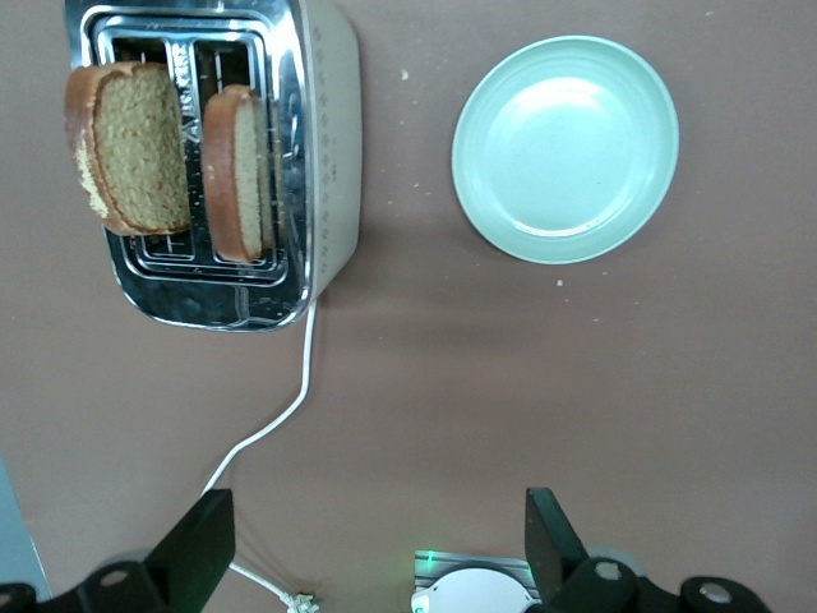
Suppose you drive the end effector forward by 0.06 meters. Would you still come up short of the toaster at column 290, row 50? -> yep
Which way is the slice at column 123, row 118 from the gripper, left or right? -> left
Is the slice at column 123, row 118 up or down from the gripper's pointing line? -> up
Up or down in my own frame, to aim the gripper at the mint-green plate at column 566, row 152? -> up
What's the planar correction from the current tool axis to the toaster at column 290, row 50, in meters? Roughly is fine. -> 0.06 meters to the left; 0.21 meters up
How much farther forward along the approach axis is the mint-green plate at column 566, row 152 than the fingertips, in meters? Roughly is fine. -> 0.31 meters
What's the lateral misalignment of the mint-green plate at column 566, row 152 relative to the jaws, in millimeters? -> 153 millimeters to the right
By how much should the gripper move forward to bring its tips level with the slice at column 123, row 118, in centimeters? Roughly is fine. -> 14 centimeters
